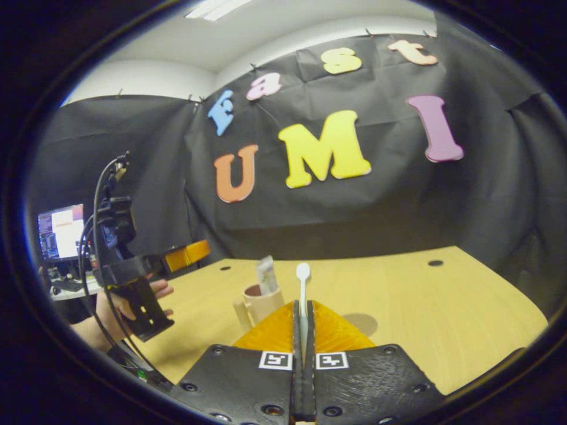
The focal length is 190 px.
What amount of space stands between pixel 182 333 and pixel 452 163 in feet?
3.135

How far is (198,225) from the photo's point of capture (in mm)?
1148

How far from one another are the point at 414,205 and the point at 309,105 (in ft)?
2.144

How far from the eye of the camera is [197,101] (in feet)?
4.139

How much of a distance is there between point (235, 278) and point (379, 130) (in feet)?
2.670

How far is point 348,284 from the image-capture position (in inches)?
17.87

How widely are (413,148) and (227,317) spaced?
2.615 feet

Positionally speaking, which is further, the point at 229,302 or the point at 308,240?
the point at 308,240

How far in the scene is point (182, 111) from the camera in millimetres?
1222

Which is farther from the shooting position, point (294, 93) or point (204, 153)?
point (204, 153)

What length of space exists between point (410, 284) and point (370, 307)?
140mm

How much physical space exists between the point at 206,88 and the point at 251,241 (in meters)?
1.681

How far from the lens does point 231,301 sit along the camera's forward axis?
0.457 meters

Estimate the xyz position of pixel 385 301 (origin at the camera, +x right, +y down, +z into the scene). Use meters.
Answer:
(0.213, 0.220, 0.320)

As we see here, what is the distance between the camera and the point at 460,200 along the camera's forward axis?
1.414 feet

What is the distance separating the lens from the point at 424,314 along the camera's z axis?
22.6 cm

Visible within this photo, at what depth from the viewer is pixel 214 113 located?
1.119 metres

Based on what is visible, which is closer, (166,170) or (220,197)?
(220,197)

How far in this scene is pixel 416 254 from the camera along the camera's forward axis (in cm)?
53.6

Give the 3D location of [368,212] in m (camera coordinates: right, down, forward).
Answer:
(0.295, -0.003, 0.611)

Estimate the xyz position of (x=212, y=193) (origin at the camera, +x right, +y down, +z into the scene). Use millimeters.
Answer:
(-414, -127, 1047)

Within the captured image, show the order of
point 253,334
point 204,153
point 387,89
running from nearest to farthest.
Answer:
point 253,334, point 387,89, point 204,153

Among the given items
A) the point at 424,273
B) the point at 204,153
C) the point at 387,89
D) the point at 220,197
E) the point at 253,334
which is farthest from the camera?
the point at 204,153
